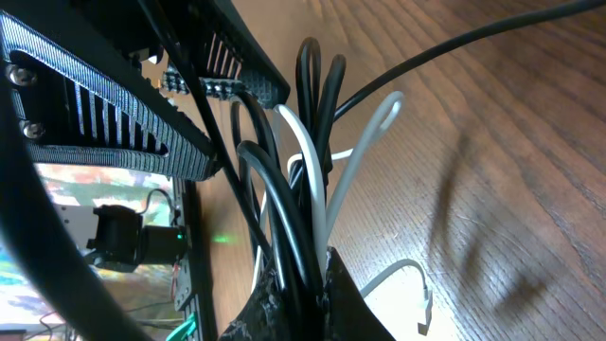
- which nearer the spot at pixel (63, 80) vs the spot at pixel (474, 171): The spot at pixel (63, 80)
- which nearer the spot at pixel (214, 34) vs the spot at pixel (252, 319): The spot at pixel (252, 319)
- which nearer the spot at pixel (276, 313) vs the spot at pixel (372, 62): The spot at pixel (276, 313)
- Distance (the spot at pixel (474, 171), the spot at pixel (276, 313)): 18 cm
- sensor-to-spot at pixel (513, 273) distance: 17 cm
